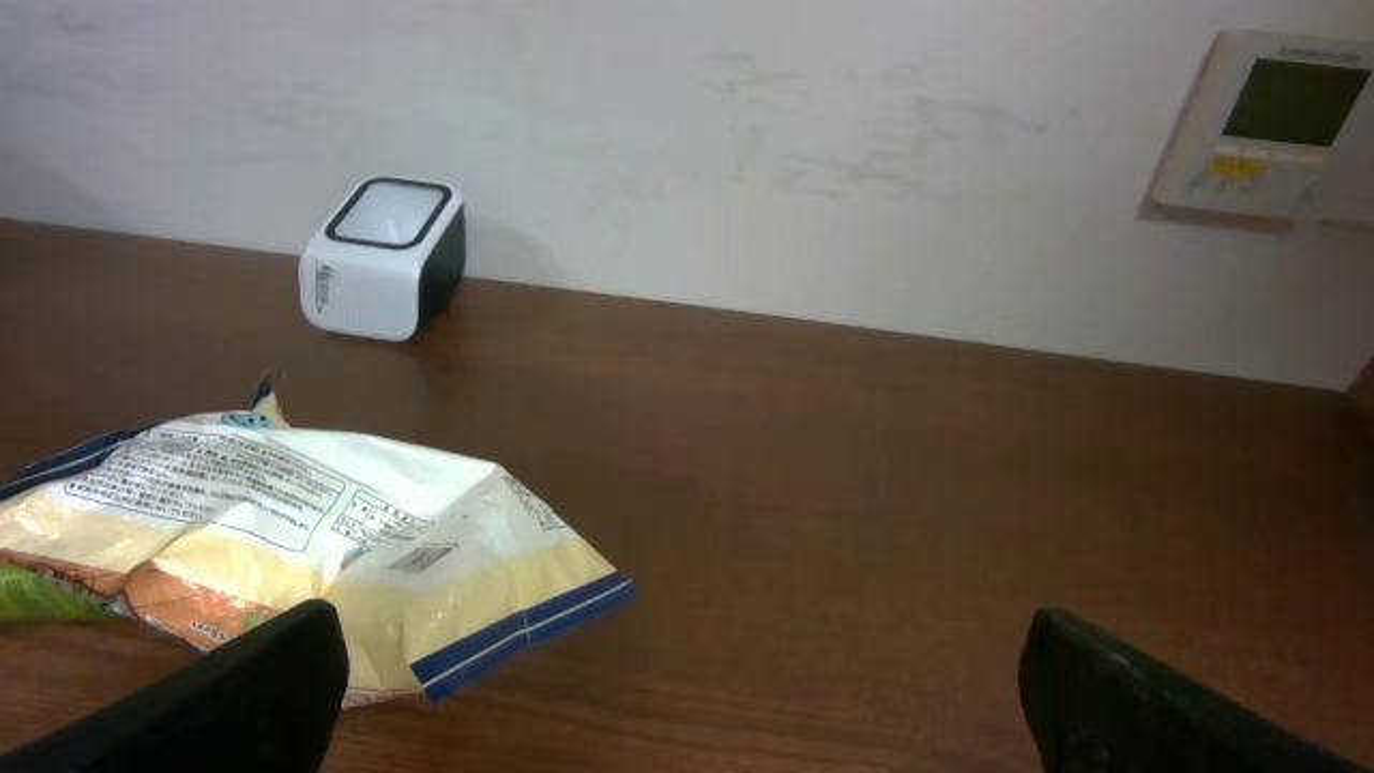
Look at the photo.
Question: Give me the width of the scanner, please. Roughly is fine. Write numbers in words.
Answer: Twelve centimetres.

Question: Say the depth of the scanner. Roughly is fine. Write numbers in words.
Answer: Forty-nine centimetres.

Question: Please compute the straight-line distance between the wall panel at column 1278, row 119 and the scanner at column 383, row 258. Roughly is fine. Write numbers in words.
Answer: Sixty-six centimetres.

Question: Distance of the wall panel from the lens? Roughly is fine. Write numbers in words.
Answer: Fifty-one centimetres.

